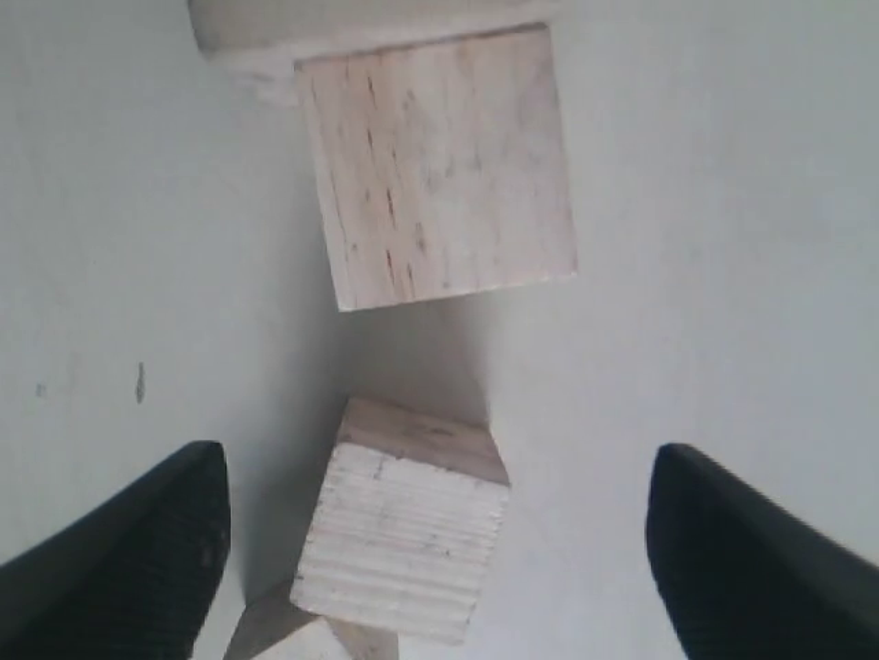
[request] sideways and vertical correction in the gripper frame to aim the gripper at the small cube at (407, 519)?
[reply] 0.007 m left; 0.047 m down
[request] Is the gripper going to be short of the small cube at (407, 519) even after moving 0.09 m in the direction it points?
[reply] no
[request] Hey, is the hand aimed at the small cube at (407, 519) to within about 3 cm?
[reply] no
